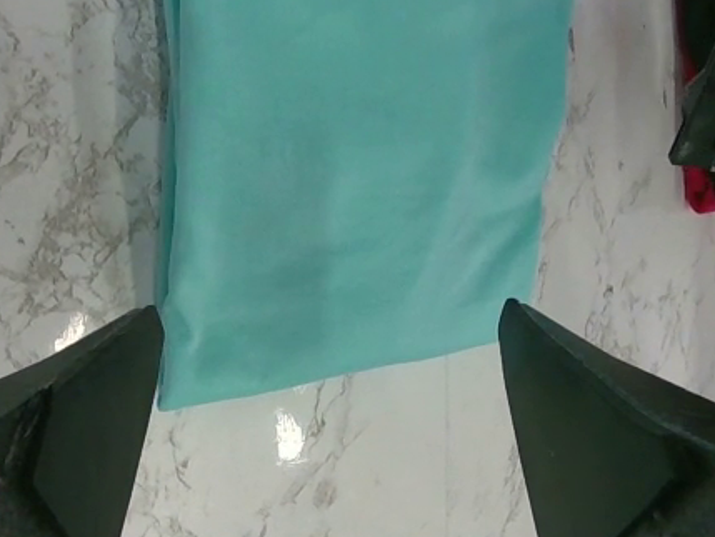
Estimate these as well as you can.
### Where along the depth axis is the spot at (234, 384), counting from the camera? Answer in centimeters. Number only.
22.9

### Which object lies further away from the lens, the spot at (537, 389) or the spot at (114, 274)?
spot at (114, 274)

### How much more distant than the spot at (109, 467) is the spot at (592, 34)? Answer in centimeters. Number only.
28.1

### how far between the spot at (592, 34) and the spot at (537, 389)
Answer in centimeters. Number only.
33.7

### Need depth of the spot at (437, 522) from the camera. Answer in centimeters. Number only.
33.3

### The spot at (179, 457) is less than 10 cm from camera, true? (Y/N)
N

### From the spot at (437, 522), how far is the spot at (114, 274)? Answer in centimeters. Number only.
21.2

